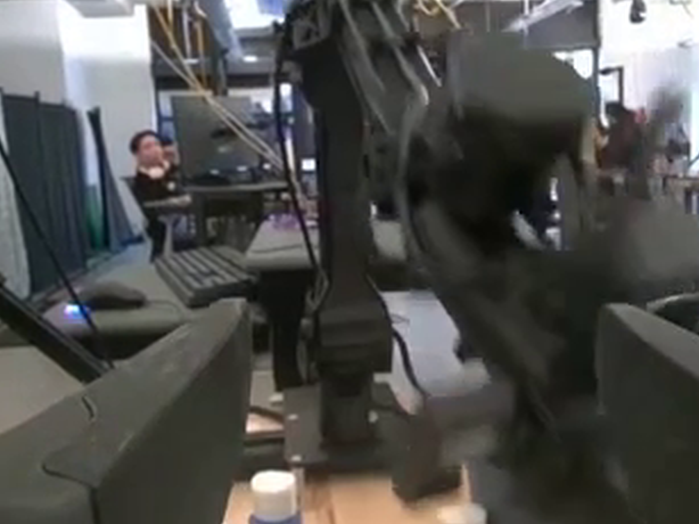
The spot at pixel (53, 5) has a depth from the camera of 522 cm.
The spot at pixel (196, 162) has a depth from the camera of 379 cm.
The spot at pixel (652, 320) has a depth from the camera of 10 cm.
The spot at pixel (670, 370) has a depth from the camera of 9 cm.
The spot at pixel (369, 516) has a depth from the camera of 61 cm.
